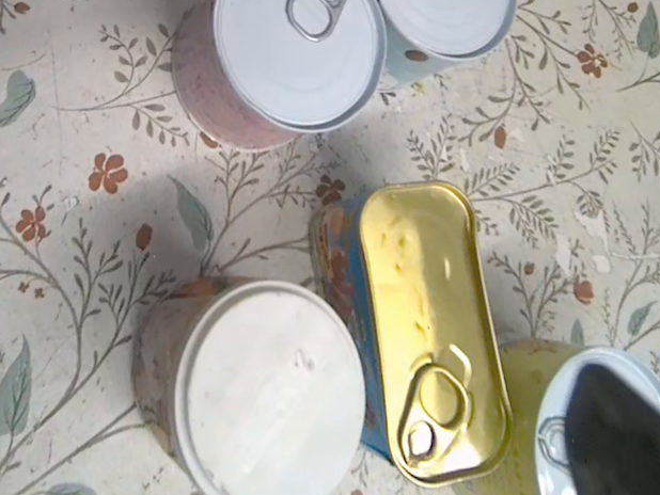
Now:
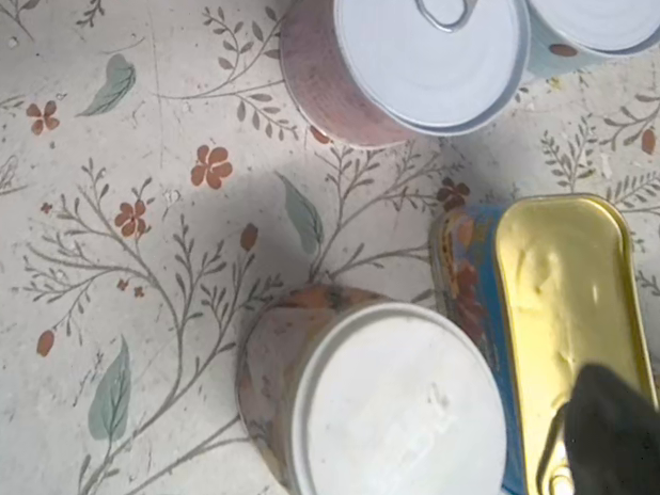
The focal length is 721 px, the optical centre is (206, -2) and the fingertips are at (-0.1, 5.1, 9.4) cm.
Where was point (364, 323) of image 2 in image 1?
[239, 299]
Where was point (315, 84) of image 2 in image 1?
[202, 93]
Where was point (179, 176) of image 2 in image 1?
[78, 183]
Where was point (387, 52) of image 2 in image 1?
[261, 61]
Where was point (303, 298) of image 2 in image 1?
[194, 289]
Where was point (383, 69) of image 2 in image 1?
[258, 76]
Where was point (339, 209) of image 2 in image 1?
[227, 208]
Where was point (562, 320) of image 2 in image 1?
[418, 293]
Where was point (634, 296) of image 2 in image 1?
[482, 269]
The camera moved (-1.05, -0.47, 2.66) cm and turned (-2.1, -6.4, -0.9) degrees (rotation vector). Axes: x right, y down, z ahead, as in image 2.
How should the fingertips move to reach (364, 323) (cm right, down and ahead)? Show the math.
In image 1: (239, 299)
Lens distortion: small
Without the rotation = (239, 299) rotated by (2.1, 6.4, 0.9) degrees = (315, 273)
Parallax in y = 273 − 323 = -50 px
Pixels from centre = 273 − (-2) = 275 px
Depth = (focal length × move down − pixels from centre × move ahead) / parallax = (721 × (-0.47) − 275 × 2.66) / (-50) = (-338.87 − 731.5) / (-50) = -1070.37 / (-50) = 21.4 cm
Right of the camera ≈ 4.7 cm
Down from the camera ≈ 9.0 cm
From the fingertips = (right, down, depth) − fingertips = (4.7, 9.0, 21.4) − (-0.1, 5.1, 9.4) = (4.8, 3.9, 12.0) cm
Is that point where the fingertips would close? no
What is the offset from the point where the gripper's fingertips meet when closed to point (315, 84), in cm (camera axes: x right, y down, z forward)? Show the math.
In image 1: (202, 93)
Lens distortion: small
Without the rotation = (202, 93) rotated by (2.1, 6.4, 0.9) degrees = (281, 67)
Parallax in x = 281 − 315 = -34 px
Pixels from centre = 281 − 206 = 75 px
Depth = (focal length × move right − pixels from centre × move ahead) / parallax = (721 × (-1.05) − 75 × 2.66) / (-34) = (-757.05 − 199.5) / (-34) = -956.55 / (-34) = 28.1 cm
Right of the camera ≈ 4.3 cm
Down from the camera ≈ 3.2 cm
From the fingertips = (right, down, depth) − fingertips = (4.3, 3.2, 28.1) − (-0.1, 5.1, 9.4) = (4.4, -1.9, 18.7) cm
Is that point where the fingertips would close? no
